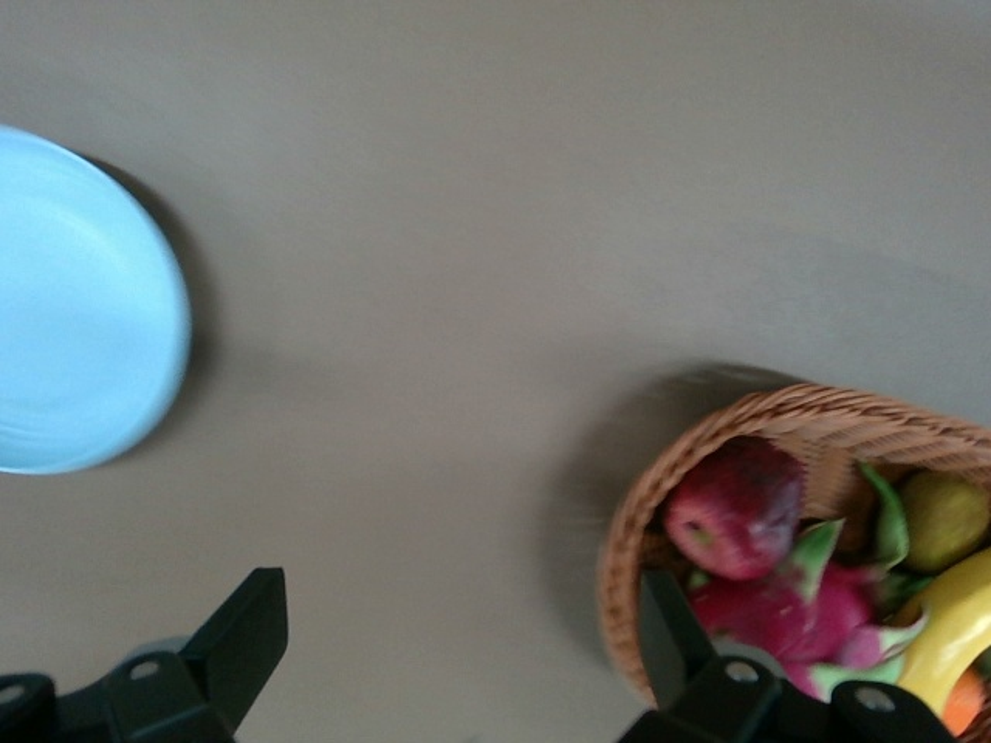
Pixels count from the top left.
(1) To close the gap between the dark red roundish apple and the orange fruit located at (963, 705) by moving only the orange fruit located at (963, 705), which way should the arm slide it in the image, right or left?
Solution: left
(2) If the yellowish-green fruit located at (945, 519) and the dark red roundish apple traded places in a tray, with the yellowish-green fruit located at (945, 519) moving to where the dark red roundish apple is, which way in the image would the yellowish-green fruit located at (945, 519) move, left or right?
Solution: left
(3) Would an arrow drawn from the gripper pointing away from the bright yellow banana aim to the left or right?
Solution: left
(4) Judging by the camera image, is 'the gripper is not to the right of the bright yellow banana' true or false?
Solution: true
